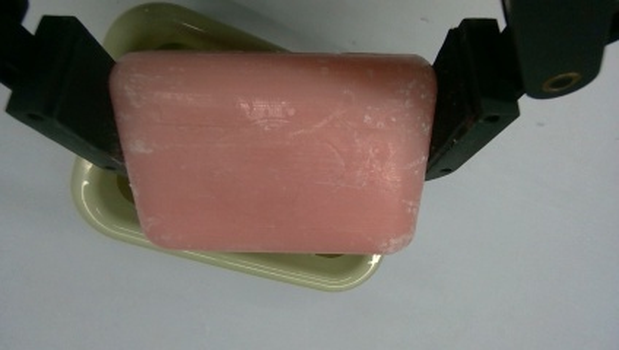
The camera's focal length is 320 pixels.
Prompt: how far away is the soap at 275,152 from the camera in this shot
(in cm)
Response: 7.3 cm

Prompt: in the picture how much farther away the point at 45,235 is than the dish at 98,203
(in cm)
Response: 3.0 cm

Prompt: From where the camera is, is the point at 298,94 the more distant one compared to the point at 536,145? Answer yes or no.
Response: No

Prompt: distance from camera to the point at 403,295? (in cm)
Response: 18.7 cm

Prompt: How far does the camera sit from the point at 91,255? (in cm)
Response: 14.8 cm

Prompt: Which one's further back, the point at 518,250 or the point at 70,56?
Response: The point at 518,250

